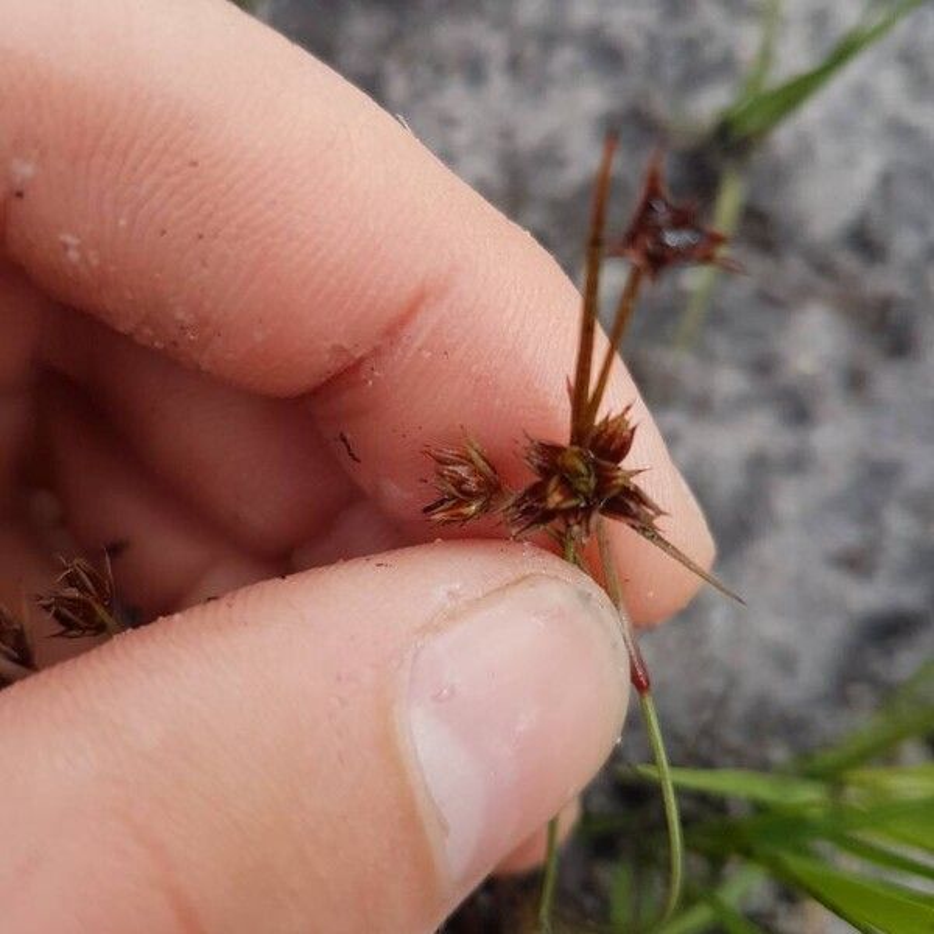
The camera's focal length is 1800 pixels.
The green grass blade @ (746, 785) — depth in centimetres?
11.6 cm
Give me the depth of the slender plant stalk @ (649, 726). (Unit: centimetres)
9.4 cm
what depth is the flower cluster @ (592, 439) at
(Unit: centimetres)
9.3 cm
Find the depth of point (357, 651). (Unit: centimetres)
9.7 cm
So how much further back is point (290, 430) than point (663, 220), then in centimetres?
4.7 cm
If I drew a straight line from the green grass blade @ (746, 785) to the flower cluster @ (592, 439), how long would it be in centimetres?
3.3 cm
